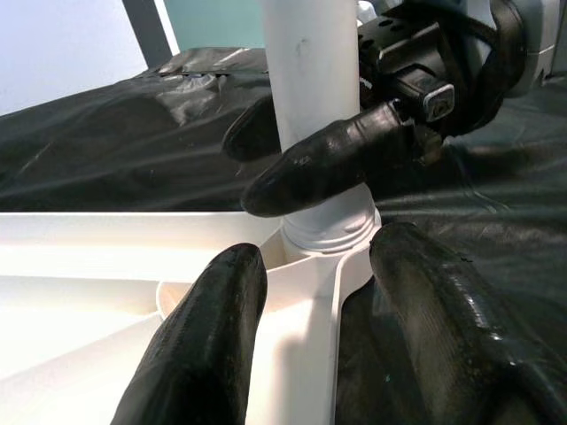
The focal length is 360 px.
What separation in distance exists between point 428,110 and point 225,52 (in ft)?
1.58

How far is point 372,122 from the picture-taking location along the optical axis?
0.453 ft

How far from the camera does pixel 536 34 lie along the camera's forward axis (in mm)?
130

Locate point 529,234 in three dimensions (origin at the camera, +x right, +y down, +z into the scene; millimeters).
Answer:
(134, 11, 197)

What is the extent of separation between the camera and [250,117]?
20.2 cm

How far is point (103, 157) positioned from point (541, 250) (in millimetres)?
330

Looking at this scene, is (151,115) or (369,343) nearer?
(369,343)

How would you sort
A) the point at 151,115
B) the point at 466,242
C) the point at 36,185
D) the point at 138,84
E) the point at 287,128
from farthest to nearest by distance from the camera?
the point at 138,84 → the point at 151,115 → the point at 36,185 → the point at 466,242 → the point at 287,128

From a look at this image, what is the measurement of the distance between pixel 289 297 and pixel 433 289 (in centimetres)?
10.3

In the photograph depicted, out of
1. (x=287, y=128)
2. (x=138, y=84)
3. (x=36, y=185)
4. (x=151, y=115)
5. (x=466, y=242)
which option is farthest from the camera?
(x=138, y=84)

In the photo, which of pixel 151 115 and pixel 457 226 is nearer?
pixel 457 226

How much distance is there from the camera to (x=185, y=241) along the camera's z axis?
0.685 feet

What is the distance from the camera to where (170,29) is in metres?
0.67

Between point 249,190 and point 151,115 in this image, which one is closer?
point 249,190

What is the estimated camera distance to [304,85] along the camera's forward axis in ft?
0.46

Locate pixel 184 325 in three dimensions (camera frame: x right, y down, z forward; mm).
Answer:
(-17, 19, 63)

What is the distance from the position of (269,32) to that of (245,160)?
92 mm

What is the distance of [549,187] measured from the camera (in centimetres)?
22.3

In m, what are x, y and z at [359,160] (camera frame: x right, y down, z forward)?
(0.029, -0.020, 0.138)

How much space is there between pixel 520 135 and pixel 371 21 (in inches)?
7.10

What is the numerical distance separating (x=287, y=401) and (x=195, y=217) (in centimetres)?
10.8

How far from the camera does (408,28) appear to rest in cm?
14.0

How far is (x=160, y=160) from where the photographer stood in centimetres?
30.4
